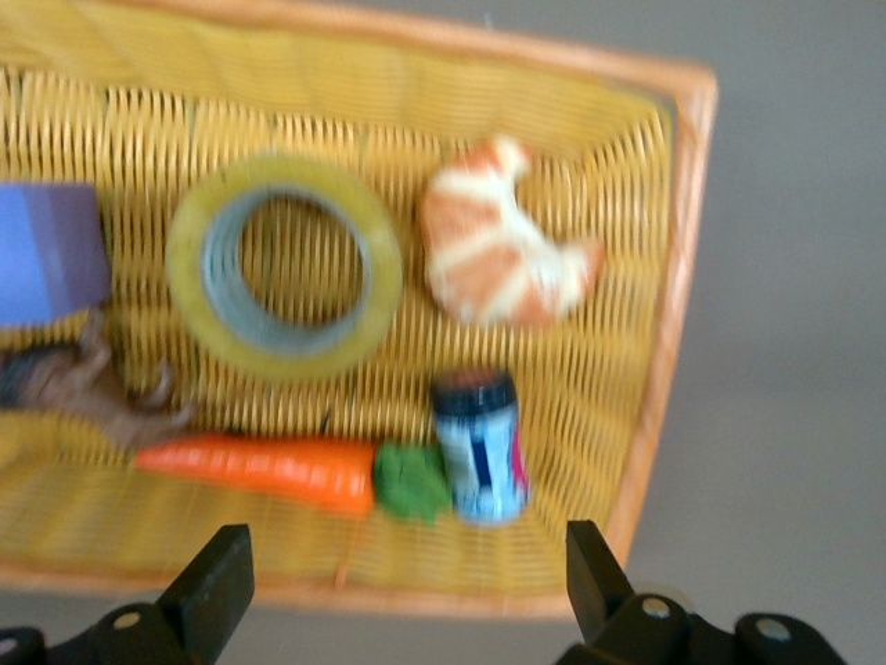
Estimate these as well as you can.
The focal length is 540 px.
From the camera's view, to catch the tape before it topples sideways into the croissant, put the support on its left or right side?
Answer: right
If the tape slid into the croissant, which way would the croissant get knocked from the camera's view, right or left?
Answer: right
